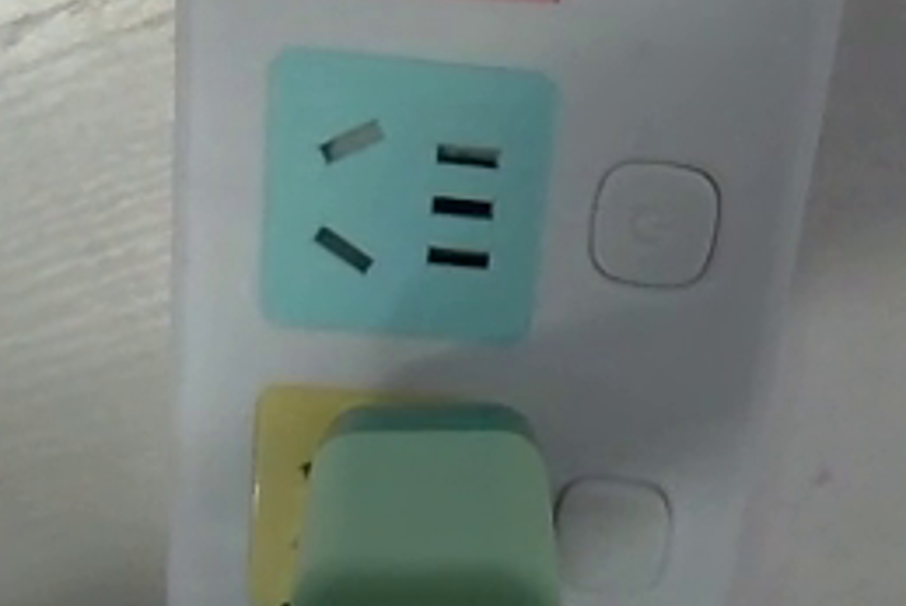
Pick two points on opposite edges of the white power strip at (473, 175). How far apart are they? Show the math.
Actual span ≈ 7.4 cm
Edge pixels: (180, 160), (805, 193)
Apparent span = √((805 - 180)² + (193 - 160)²) = 626 px
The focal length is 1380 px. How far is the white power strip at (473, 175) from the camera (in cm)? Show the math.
Depth = focal length · actual span / apparent span = 1380 · 7.4 / 626 = 16.3 cm
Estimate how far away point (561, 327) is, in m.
0.17
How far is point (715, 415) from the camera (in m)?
0.17
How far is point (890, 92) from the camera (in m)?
0.19
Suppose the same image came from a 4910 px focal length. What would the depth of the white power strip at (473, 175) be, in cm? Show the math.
Depth = focal length · actual span / apparent span = 4910 · 7.4 / 626 = 58.0 cm
